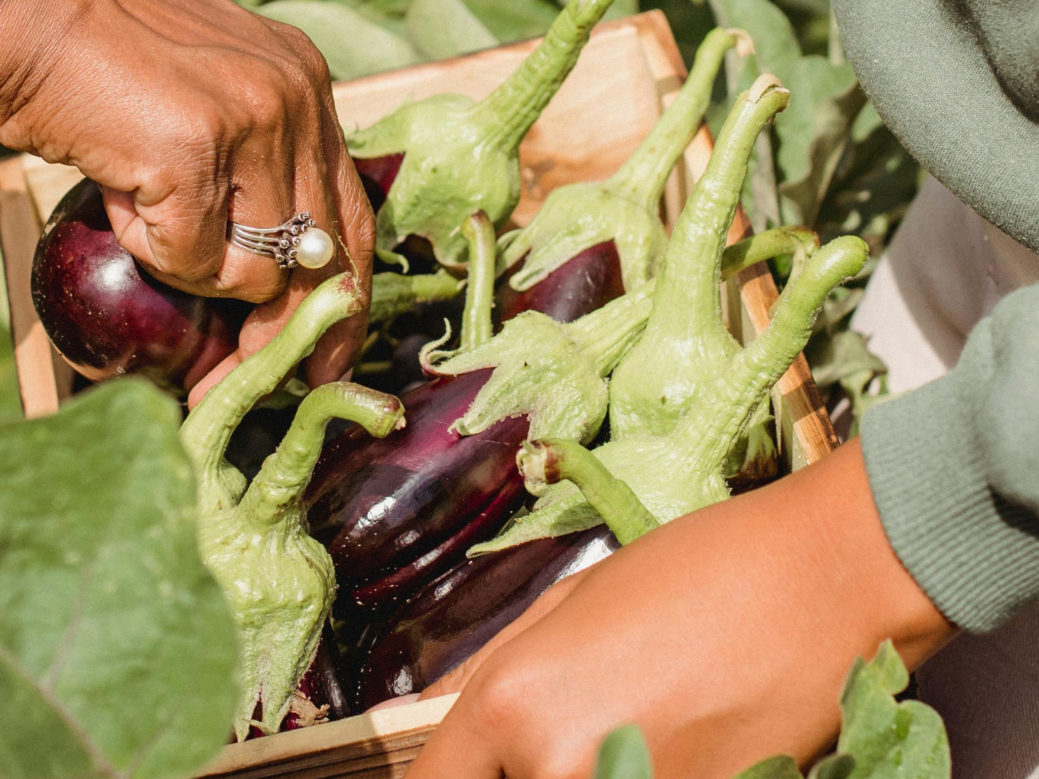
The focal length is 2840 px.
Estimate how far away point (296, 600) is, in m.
0.803
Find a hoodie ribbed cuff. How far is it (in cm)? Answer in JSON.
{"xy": [957, 512], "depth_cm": 70.5}
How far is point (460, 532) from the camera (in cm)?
83.6
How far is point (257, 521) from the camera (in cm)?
80.1
